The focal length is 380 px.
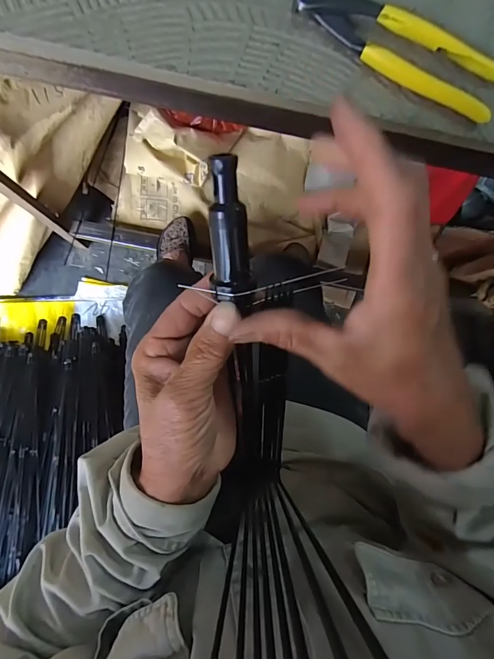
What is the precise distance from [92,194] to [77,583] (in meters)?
1.008

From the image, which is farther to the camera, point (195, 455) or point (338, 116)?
point (195, 455)

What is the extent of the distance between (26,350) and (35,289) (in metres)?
0.198

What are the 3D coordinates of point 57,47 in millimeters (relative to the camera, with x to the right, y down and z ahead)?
(-134, -199, 271)

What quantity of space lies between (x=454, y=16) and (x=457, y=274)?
86.6cm

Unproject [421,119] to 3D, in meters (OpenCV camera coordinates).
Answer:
(0.131, -0.158, 0.287)

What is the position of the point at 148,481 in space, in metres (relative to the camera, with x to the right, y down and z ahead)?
(-0.056, 0.086, 0.217)

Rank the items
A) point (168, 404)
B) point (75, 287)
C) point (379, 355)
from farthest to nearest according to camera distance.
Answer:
1. point (75, 287)
2. point (168, 404)
3. point (379, 355)

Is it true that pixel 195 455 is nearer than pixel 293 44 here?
Yes

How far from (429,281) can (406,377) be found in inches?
1.69

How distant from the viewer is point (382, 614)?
19.6 cm

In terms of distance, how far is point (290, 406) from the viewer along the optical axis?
0.471 meters

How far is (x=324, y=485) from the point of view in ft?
1.313

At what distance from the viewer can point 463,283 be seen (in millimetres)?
1025

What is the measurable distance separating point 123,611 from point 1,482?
86.3 centimetres

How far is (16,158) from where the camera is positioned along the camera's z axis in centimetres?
69.6

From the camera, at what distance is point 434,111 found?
29.0 cm

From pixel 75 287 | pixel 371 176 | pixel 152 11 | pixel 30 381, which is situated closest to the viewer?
pixel 371 176

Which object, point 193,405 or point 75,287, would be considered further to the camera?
point 75,287

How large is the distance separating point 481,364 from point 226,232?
115.7 cm

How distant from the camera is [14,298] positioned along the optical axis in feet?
3.400

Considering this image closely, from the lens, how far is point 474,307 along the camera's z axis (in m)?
1.001

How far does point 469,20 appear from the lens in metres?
0.296
